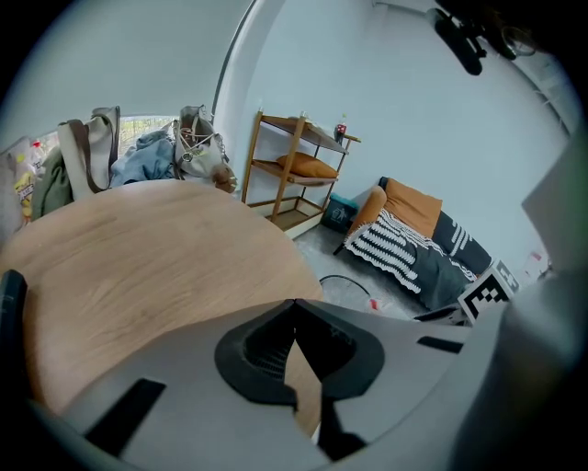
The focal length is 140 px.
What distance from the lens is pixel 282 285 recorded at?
0.149m

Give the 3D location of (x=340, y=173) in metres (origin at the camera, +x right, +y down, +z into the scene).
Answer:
(0.478, -0.579, 1.254)

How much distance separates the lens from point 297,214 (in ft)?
4.026

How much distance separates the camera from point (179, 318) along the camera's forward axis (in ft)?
0.284

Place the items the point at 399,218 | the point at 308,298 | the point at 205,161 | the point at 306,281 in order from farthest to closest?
the point at 399,218
the point at 205,161
the point at 306,281
the point at 308,298

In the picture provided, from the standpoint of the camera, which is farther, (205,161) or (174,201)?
(205,161)

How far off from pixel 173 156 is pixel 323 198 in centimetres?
122.5

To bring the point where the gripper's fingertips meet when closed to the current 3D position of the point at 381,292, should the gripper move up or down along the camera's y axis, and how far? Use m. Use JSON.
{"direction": "down", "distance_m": 0.349}

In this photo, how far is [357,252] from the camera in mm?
775

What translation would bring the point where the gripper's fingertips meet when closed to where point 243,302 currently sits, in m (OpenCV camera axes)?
(-0.054, 0.013, 0.010)

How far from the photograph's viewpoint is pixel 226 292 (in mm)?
122

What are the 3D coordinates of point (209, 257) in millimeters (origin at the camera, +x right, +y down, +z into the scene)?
(-96, 29, 147)

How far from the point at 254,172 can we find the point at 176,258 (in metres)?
0.717

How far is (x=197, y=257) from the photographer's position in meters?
0.141

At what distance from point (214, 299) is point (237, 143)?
0.643 m

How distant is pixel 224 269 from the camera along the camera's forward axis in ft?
0.463

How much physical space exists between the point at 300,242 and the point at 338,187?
735 millimetres

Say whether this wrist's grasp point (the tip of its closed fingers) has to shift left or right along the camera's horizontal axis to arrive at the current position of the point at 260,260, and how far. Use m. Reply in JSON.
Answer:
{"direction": "left", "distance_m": 0.046}

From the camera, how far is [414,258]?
625mm

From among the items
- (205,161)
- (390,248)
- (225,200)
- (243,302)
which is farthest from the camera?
(390,248)

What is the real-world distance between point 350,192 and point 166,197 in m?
1.384

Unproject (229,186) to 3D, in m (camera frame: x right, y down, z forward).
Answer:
(-0.233, -0.174, 0.481)

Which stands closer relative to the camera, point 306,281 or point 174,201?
point 306,281

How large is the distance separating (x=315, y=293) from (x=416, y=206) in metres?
1.226

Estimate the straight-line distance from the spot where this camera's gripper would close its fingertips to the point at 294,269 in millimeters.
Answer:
63

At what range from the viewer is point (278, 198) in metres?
0.570
